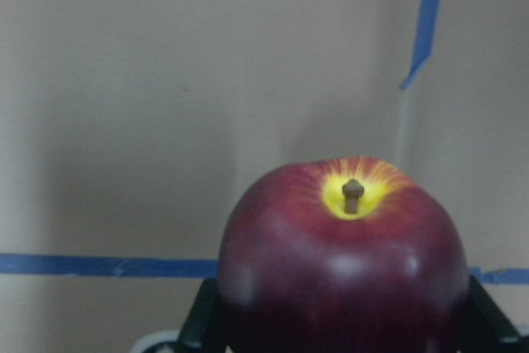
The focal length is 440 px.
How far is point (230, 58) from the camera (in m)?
0.21
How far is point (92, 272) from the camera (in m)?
0.21
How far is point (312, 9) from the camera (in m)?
0.21
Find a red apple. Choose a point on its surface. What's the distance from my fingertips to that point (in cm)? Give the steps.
Where the fingertips would meet: pixel (337, 292), depth ≈ 16.0 cm
Red apple: pixel (343, 263), depth ≈ 12.4 cm
Forward = object depth - fingertip depth = 12.4 - 16.0 = -3.6 cm
Right of the fingertips ≈ -0.1 cm
Down from the fingertips ≈ -2.1 cm
Straight-line distance = √(forward² + right² + down²) = √((-3.6)² + (-0.1)² + (-2.1)²) = 4.2 cm
